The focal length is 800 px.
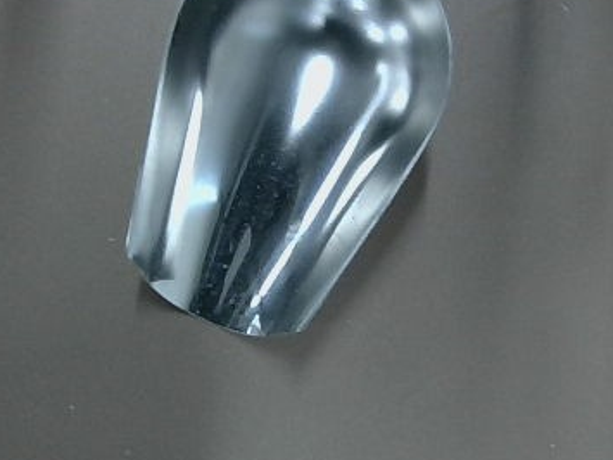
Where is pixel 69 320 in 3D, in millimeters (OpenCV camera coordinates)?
(-87, 33, 296)

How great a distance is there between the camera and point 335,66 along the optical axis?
0.904ft

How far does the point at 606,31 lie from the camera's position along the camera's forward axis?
0.999ft

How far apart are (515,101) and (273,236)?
10.7 centimetres

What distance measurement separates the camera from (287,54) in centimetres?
27.7

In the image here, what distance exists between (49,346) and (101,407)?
0.096 feet

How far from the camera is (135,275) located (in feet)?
0.976

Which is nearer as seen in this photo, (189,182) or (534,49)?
(189,182)

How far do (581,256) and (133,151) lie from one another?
0.565ft

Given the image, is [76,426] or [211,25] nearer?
[211,25]

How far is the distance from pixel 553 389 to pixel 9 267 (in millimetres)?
206

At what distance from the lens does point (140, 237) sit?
278 mm

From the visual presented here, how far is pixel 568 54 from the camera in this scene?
304mm

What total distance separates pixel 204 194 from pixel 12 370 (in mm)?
98

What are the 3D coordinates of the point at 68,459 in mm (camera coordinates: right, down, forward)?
(-86, 83, 291)

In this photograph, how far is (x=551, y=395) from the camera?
0.292 m

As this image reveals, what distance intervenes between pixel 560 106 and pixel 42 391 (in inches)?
8.67

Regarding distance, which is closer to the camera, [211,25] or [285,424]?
[211,25]

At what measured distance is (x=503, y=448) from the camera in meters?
0.291

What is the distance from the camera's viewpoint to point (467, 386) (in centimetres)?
29.3

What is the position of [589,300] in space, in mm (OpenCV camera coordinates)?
(105, 26, 295)
